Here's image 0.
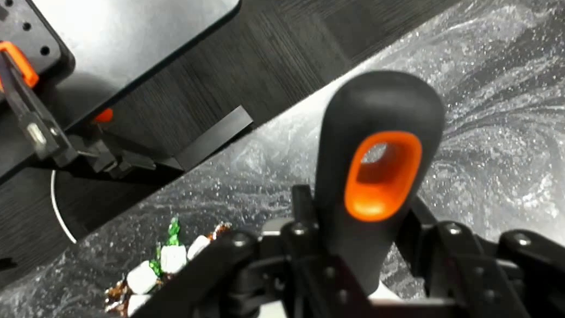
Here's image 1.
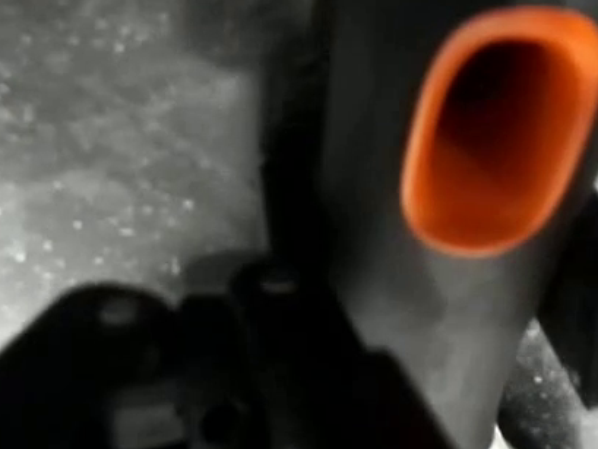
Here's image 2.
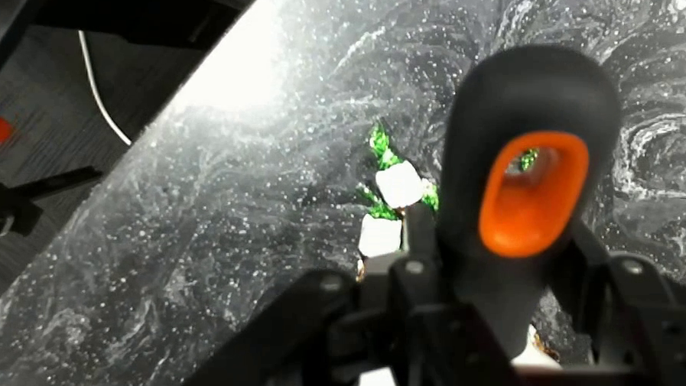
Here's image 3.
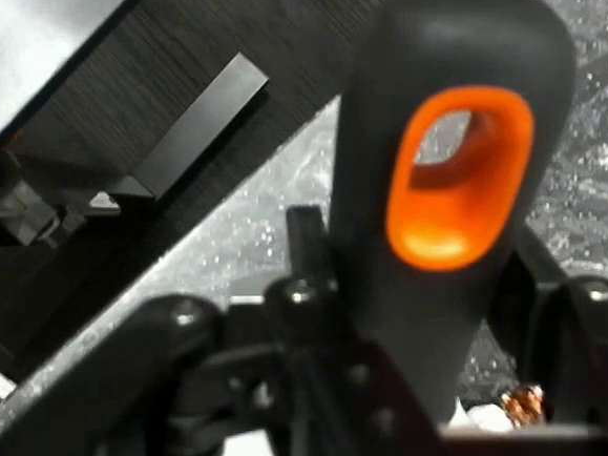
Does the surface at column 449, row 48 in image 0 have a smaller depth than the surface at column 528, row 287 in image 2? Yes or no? no
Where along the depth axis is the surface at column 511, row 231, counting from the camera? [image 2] 0.13 m
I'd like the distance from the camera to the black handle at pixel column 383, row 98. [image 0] 0.11 m
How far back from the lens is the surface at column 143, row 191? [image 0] 1.38 m
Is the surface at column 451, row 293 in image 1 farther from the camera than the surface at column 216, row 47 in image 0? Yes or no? no
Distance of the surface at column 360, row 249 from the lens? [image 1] 0.14 m
